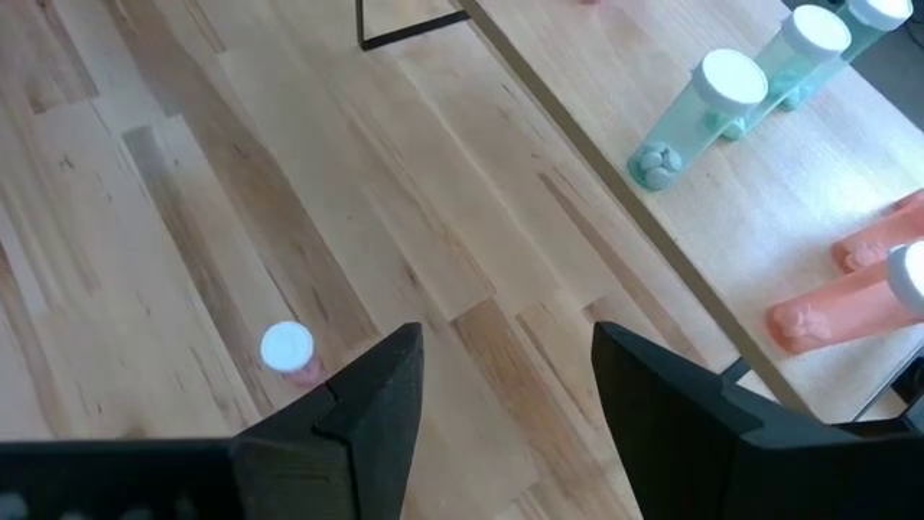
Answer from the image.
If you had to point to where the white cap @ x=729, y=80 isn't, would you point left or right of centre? left
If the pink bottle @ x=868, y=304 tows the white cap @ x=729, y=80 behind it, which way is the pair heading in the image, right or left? right
